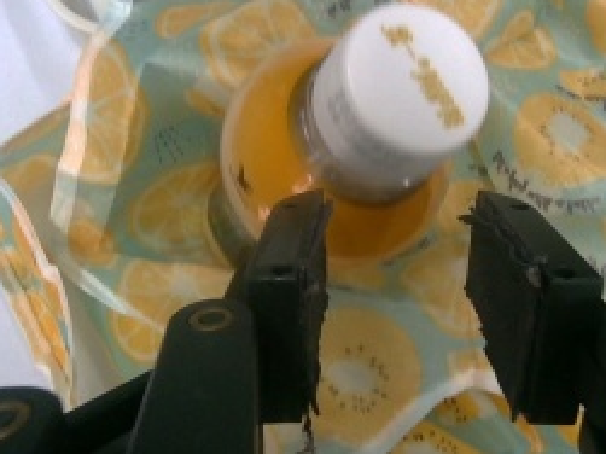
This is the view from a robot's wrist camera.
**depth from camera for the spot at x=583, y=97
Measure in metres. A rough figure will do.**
approx. 0.23 m

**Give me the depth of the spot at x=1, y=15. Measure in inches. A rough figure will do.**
approx. 9 in

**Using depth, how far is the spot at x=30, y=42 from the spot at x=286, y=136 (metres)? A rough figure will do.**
approx. 0.18 m

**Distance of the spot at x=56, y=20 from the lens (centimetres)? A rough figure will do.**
approx. 24 cm

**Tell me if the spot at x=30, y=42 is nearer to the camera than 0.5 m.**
yes

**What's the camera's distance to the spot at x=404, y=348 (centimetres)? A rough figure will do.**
approx. 18 cm

